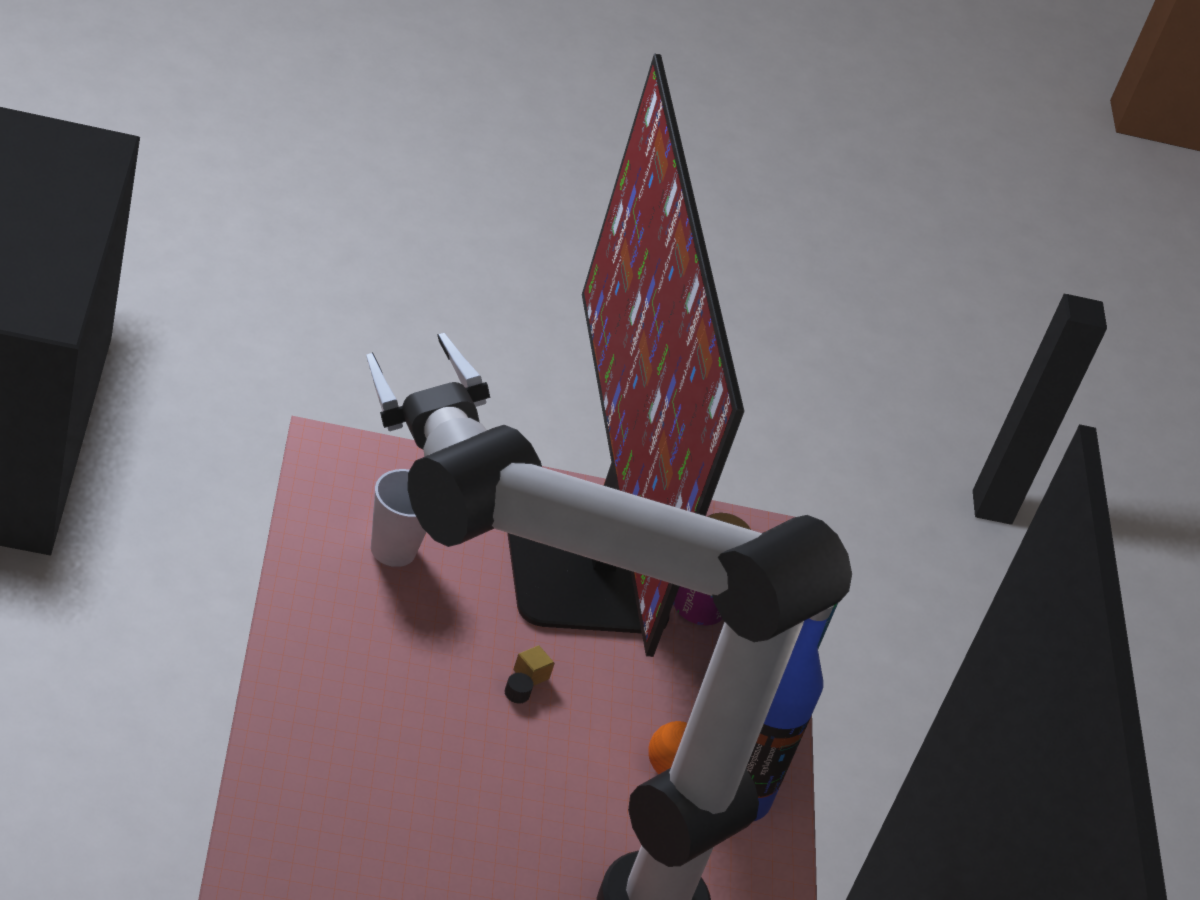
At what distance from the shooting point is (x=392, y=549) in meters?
2.793

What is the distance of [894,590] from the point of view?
169.02 inches

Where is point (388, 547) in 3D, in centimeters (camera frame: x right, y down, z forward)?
(-22.7, 10.5, 279.2)

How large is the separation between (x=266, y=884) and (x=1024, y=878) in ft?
2.759

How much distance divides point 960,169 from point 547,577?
102.78 inches

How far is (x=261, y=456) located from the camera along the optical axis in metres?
4.173

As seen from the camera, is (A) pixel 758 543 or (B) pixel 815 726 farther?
(B) pixel 815 726

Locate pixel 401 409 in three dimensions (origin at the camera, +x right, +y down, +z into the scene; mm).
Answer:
(-186, -38, 2430)

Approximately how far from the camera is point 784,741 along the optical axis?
258.4cm

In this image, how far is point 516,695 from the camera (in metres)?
2.706

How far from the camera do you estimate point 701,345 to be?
249.7cm

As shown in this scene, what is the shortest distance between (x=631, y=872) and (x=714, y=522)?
0.449 metres

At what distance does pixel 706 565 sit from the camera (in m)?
2.223

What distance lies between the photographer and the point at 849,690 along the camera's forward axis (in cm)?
410.3

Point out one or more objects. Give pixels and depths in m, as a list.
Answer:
- cube (534, 664): 2.721 m

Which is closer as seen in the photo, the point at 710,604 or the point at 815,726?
the point at 710,604

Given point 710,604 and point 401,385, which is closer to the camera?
point 710,604

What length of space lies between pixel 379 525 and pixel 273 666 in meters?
0.203
